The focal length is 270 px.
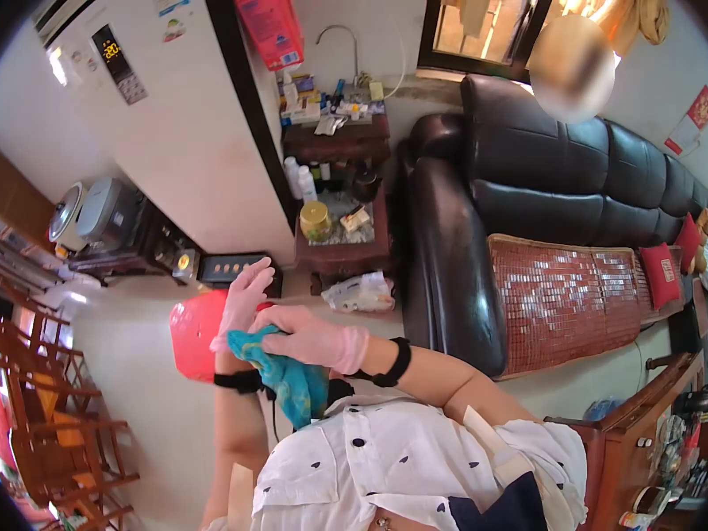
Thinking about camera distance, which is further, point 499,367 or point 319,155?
point 319,155

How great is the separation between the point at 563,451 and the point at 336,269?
0.88 metres

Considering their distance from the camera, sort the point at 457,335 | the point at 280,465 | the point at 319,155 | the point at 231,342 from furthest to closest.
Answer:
the point at 319,155
the point at 457,335
the point at 231,342
the point at 280,465

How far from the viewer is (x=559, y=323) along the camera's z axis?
0.90 metres

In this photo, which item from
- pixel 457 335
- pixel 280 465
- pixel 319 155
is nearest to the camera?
pixel 280 465

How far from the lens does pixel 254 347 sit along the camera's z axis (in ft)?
0.90

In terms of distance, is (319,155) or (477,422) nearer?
(477,422)

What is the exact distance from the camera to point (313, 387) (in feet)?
1.16

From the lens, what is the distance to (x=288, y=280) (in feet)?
4.39

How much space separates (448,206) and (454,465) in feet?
2.59

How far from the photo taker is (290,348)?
0.30 meters

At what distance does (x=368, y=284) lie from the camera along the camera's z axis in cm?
109.4

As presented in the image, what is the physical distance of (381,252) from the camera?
3.069 feet

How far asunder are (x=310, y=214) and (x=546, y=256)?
1.01 meters

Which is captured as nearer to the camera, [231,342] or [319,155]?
[231,342]

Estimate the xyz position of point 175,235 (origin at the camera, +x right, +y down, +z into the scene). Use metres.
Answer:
(-0.882, -0.149, 1.136)

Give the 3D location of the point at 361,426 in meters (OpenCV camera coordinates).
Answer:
(0.007, 0.179, 0.266)

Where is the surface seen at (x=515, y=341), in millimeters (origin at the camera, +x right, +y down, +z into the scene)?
(617, 288, 886)

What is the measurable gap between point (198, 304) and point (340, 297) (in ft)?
1.88

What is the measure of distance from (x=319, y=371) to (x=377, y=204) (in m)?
0.75

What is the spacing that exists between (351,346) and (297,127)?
72.6 cm

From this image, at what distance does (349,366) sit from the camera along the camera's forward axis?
1.055ft

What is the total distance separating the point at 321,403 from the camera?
15.20 inches
